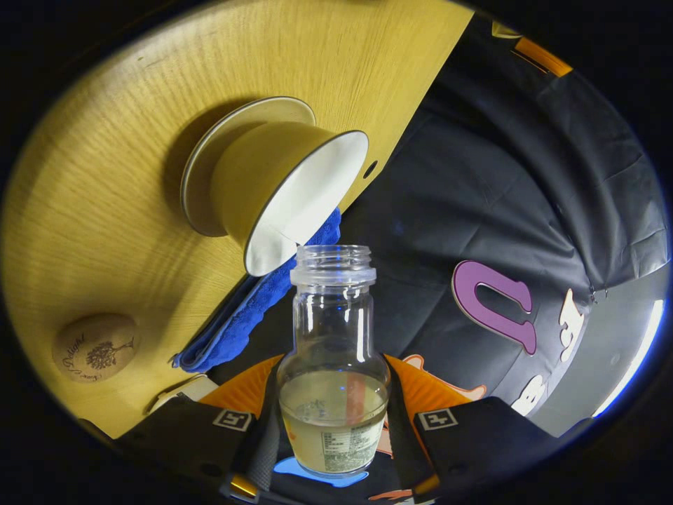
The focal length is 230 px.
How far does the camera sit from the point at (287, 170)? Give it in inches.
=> 2.9 inches or so.
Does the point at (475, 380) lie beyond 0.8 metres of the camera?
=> nope
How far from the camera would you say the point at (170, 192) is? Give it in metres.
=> The point at (170, 192) sits about 0.101 metres away.
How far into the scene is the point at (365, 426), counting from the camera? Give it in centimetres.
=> That's 7.8 centimetres.
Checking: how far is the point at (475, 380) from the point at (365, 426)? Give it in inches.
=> About 21.5 inches apart.
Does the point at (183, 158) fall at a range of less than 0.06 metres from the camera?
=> nope
